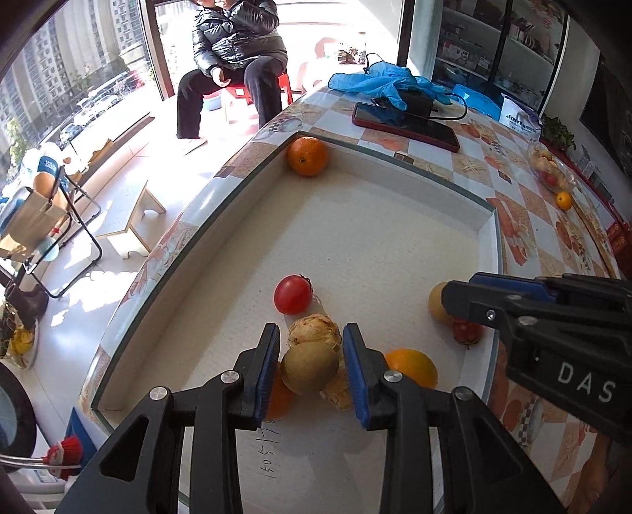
(1) If a lamp at the camera lit two equally pale objects, which would get less light, the red tomato at pixel (x=292, y=293) or the phone at pixel (x=371, y=116)? Answer in JSON.
Solution: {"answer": "the phone"}
(2) If a sonar at the camera pinged, whose echo would come back first, the phone at pixel (x=371, y=116) or the brown fruit at pixel (x=308, y=365)? Answer in JSON.
Solution: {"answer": "the brown fruit"}
(3) A caption banner slides in from one edge of the photo. From which edge, bottom or top, must it come to cover the phone at pixel (x=371, y=116) before the brown fruit at pixel (x=308, y=365)? Answer in JSON.
Solution: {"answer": "top"}
